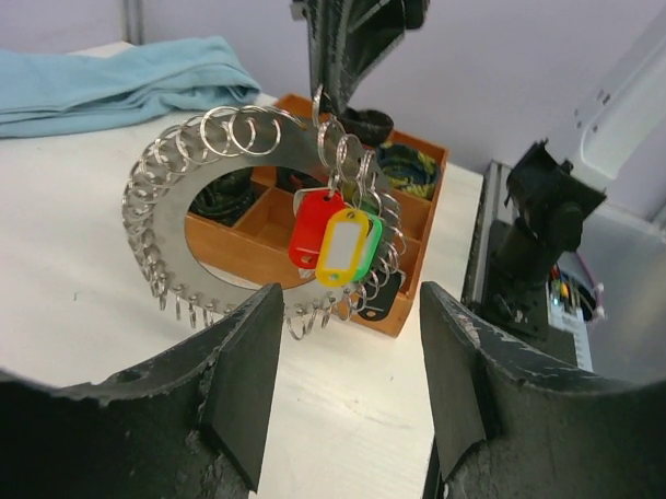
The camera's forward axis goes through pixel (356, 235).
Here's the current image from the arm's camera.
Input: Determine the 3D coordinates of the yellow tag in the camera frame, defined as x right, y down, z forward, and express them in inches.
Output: -0.2, -0.2, 8.1
